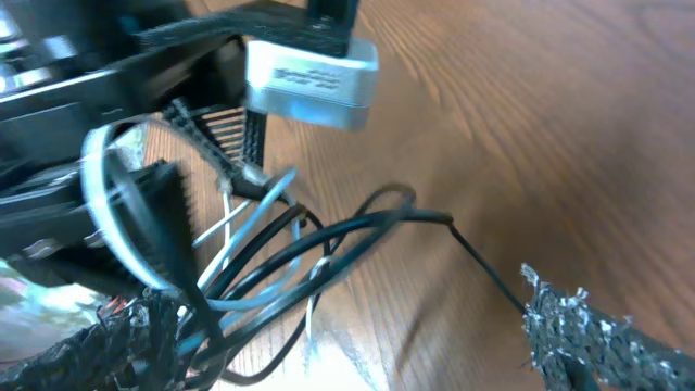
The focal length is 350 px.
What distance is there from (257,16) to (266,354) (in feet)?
0.979

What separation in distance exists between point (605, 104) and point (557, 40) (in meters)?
0.119

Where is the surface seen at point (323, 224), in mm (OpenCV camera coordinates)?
(-23, 33, 384)

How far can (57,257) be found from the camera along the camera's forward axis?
0.122 metres

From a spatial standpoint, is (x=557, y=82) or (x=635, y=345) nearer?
(x=635, y=345)

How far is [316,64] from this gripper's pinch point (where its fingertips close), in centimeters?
7.9

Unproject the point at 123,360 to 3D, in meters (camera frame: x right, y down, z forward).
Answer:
(-0.047, 0.035, 0.074)

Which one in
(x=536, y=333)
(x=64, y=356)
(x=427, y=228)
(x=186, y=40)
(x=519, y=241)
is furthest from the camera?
(x=427, y=228)

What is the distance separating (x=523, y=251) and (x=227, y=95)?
0.867 feet

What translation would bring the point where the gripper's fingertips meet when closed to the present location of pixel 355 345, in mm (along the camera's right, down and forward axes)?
(10, 95, 205)

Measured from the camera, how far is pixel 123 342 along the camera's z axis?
0.073 m

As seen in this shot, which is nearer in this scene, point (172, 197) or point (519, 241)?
point (172, 197)

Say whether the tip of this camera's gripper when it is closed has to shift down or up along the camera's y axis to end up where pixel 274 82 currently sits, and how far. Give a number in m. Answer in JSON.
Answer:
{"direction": "up", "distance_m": 0.072}

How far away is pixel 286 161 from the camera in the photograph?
0.468 metres

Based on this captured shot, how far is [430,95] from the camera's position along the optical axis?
443 mm

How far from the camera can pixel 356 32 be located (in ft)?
1.946

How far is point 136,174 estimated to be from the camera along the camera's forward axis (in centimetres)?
10.1

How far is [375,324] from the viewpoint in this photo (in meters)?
0.305

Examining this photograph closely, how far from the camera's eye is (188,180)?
0.523m

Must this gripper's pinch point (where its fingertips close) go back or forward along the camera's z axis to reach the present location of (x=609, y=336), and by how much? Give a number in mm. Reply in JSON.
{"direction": "back", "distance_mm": 28}

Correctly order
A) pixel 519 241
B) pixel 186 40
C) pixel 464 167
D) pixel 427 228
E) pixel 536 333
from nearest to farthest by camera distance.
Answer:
pixel 536 333 → pixel 186 40 → pixel 519 241 → pixel 427 228 → pixel 464 167

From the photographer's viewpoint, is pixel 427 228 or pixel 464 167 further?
pixel 464 167

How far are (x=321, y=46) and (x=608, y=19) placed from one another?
1.512 ft

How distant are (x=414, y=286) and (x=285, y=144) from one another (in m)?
0.273

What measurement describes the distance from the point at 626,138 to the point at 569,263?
0.138m

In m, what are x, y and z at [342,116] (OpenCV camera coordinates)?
(-0.001, -0.026, 0.122)

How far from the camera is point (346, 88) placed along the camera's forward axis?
0.382 feet
